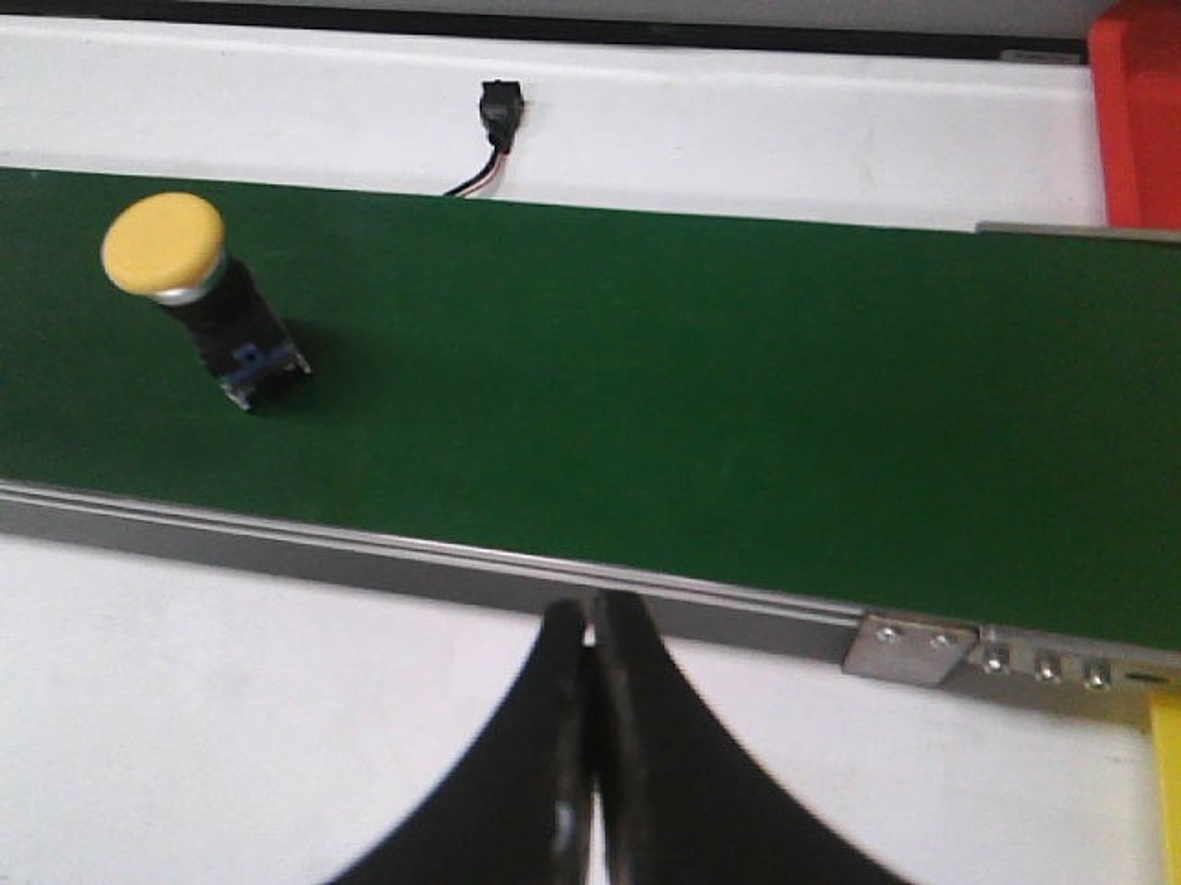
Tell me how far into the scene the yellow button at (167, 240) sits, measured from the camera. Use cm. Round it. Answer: About 27 cm.
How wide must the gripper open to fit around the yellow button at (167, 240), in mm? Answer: About 35 mm.
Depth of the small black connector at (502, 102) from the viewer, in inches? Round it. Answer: About 19 in.
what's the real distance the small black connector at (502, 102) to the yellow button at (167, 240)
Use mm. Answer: About 245 mm.
